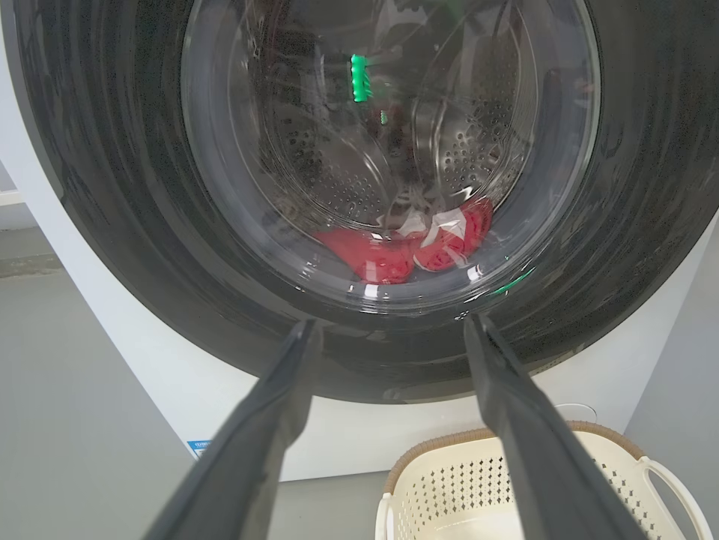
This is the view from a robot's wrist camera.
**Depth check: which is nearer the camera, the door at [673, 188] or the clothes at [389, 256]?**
door

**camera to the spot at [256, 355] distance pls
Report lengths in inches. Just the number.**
13.0

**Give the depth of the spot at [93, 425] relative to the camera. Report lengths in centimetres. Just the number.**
68.2

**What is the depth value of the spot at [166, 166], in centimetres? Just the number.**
26.6

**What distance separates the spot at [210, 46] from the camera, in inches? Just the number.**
9.3

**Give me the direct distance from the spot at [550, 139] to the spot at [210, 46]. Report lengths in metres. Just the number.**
0.244

